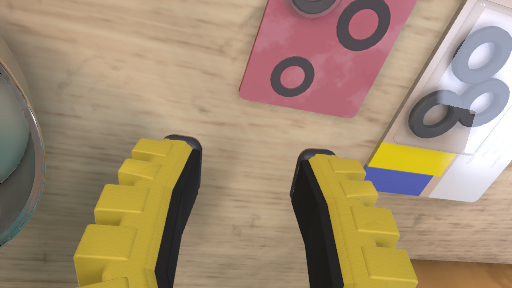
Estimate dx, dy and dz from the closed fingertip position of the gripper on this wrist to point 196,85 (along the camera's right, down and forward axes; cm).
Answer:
(-2.5, -4.4, 6.4)

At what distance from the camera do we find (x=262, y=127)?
0.681 ft

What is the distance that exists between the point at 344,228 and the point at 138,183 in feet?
0.18

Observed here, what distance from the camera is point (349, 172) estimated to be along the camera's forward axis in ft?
0.39

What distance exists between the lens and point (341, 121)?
215 millimetres

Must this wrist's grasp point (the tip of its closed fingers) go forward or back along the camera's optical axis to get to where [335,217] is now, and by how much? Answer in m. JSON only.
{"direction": "back", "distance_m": 0.017}

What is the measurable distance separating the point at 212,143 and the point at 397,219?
151 mm

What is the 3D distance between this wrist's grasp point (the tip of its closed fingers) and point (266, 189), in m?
0.12

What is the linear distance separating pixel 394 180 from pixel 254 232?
0.311 ft

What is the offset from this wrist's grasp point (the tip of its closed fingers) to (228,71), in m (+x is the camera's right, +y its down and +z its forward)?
(-0.010, -0.050, 0.063)

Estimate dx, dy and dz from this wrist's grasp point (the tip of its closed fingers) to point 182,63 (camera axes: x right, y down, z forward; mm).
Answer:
(-30, -53, 56)

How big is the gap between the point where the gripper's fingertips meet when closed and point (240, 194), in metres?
0.11

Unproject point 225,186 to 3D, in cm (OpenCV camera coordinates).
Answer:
(-1.8, 2.4, 22.8)

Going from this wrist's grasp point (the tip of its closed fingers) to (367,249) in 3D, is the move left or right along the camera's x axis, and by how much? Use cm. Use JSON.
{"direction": "right", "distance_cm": 2.9}

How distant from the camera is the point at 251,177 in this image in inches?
8.97

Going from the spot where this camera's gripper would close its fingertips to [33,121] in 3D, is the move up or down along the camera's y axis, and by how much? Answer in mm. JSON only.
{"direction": "up", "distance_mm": 24}

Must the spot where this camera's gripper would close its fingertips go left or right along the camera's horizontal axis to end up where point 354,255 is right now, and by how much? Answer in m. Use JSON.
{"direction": "right", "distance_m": 0.026}

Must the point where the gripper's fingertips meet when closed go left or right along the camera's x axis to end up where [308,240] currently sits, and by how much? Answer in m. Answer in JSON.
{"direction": "right", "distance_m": 0.018}

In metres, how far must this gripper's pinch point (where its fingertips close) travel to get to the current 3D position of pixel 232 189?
0.11

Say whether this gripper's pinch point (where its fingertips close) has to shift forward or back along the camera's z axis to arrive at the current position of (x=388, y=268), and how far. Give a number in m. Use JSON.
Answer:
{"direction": "back", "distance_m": 0.031}
